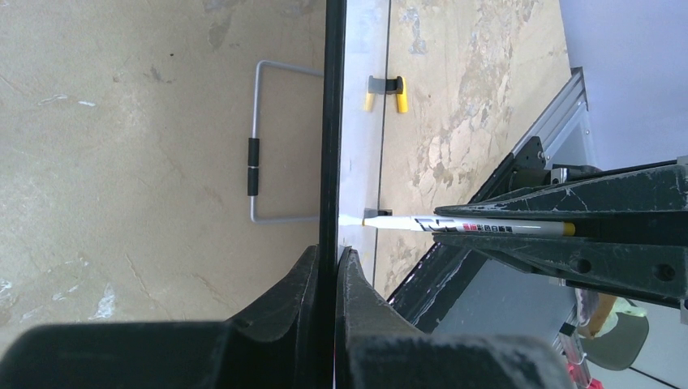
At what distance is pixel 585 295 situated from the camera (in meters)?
0.85

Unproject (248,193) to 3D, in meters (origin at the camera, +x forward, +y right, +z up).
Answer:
(0.335, -0.097, 0.004)

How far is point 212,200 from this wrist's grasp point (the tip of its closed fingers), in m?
0.21

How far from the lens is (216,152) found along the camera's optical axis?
1.022ft

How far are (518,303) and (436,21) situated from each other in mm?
543

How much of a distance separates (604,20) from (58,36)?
766 mm

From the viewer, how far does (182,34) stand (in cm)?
28.1

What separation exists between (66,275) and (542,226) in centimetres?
33.2

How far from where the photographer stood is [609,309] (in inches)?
48.66

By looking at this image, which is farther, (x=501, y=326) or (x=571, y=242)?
(x=501, y=326)

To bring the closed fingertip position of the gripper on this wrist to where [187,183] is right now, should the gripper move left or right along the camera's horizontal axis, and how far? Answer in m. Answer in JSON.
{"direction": "left", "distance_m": 0.133}

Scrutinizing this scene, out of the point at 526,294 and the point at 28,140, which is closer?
the point at 28,140

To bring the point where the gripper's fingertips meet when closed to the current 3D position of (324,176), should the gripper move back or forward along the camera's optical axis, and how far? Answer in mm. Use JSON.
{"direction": "back", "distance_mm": 39}

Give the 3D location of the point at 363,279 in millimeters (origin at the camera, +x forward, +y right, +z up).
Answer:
(106, 4, -25)

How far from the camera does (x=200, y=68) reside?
0.29m

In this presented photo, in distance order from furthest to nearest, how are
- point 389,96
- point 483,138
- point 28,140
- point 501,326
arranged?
point 501,326, point 483,138, point 389,96, point 28,140

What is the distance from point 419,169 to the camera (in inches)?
18.46

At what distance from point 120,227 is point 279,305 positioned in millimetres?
255

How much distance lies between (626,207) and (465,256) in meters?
0.40

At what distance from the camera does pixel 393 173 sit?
444 millimetres

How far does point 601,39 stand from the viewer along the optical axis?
62.2 centimetres

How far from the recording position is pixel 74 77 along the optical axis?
246mm

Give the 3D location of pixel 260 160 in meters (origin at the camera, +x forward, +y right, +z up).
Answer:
(0.336, -0.086, 0.036)

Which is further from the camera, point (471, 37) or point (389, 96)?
point (471, 37)

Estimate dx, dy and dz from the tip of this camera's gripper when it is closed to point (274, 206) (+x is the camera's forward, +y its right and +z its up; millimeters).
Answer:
(206, -68, 15)

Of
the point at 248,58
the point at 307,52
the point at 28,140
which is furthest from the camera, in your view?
the point at 307,52

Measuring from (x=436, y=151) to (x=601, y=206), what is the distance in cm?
31.8
